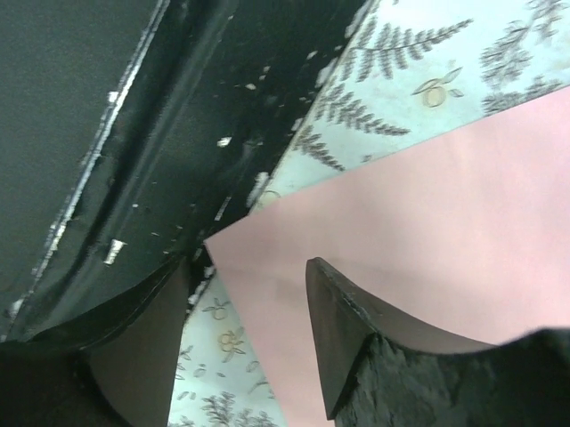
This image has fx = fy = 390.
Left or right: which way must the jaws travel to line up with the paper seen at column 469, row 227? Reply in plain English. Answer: Going by the photo, right.
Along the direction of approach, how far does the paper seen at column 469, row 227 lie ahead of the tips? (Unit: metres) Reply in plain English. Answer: 0.018 m or so.
